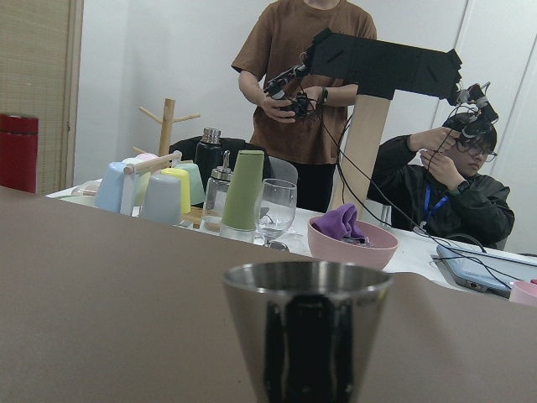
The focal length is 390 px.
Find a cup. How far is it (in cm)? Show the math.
Pixel: (161, 207)
Endpoints: (146, 194), (180, 202)
Apparent size = √((180 - 146)² + (202 - 194)²) = 35 px
Actual size ≈ 6.3 cm
Distance from the camera = focal length · actual size / apparent size = 390 · 6.3 / 35 = 70.2 cm
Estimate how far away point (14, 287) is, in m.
0.41
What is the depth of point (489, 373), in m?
0.41
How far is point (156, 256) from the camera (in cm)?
54.7
